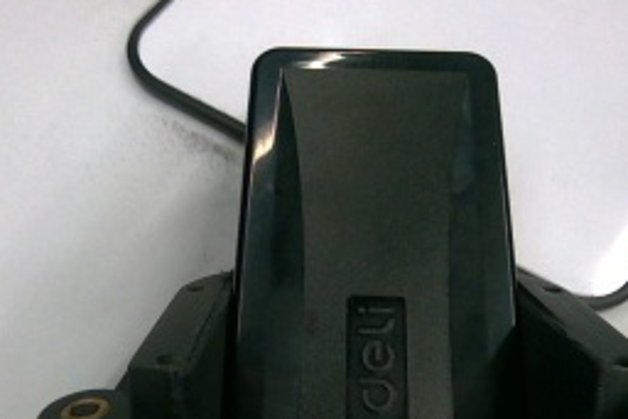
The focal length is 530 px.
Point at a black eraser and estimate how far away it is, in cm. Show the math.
Position in the image: (371, 305)
Edges: (239, 309), (513, 309)
Span in pixels = 513 − 239 = 274 px
Physical span ≈ 4.3 cm
Depth = focal length × physical span ÷ span in pixels = 530 × 4.3 ÷ 274 = 8.3 cm
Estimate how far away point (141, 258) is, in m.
0.140
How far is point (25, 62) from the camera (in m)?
0.162
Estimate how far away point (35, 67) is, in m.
0.161
